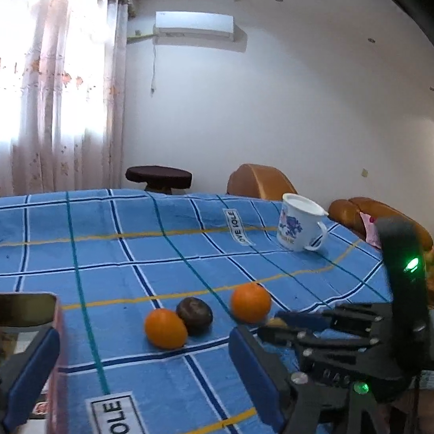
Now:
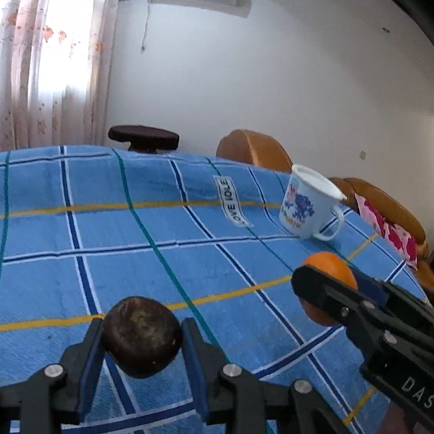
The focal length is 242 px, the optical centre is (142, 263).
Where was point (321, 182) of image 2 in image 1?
[307, 205]
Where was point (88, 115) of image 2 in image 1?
[105, 157]
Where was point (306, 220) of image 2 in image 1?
[297, 236]
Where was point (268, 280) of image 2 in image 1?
[265, 277]
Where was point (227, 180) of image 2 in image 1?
[233, 211]
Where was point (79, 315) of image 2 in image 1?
[142, 297]
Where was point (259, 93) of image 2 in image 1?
[262, 126]
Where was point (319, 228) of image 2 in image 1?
[309, 242]
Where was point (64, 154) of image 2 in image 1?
[111, 195]
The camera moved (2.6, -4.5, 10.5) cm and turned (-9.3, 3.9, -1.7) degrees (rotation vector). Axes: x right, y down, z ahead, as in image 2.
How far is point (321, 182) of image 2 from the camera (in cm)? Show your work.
In image 1: (307, 205)
Lens distortion: too large to triangulate
Depth ~ 30.4 cm
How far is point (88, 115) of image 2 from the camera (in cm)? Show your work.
In image 1: (105, 157)
Lens distortion: too large to triangulate
Depth ~ 176.5 cm
